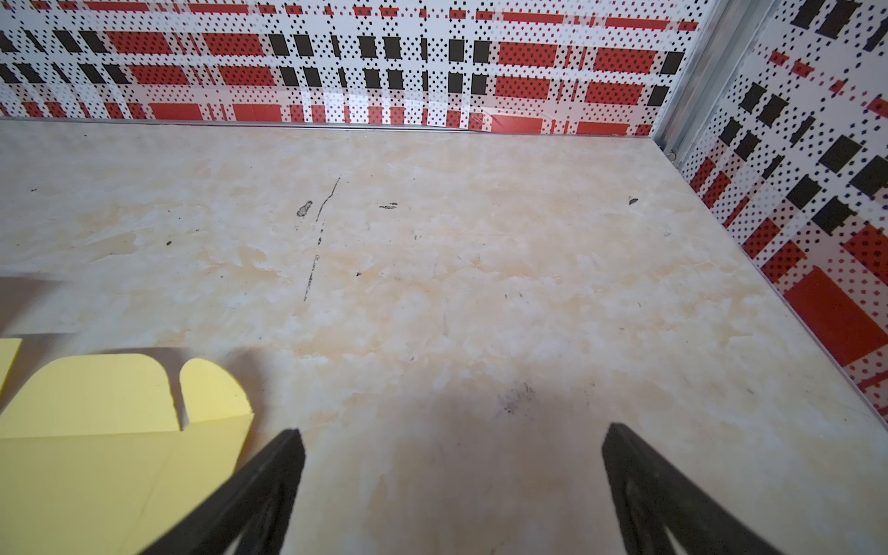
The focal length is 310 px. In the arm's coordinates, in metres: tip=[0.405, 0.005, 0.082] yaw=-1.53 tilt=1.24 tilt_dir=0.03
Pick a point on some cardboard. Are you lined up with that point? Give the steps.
Cardboard: at (106, 472)
Going straight down, the gripper lands at: (443, 501)
Gap right in the image ~ -0.164 m
Gap up in the image ~ 0.013 m
Image right, in the arm's axes = (cos(yaw), sin(yaw)) = (cos(-1.53), sin(-1.53)) = (0.041, -0.999)
Image up, in the arm's axes = (-sin(yaw), cos(yaw)) = (0.999, 0.041)
Move = gap right * image right + gap up * image up = -0.164 * (0.041, -0.999) + 0.013 * (0.999, 0.041) = (0.006, 0.164) m
Goal = tip + move = (0.405, 0.005) + (0.006, 0.164) = (0.411, 0.169) m
Length of the move = sqrt(0.006**2 + 0.164**2) = 0.164 m
Lined up (within 0.02 m)? 0.164 >= 0.02, so no
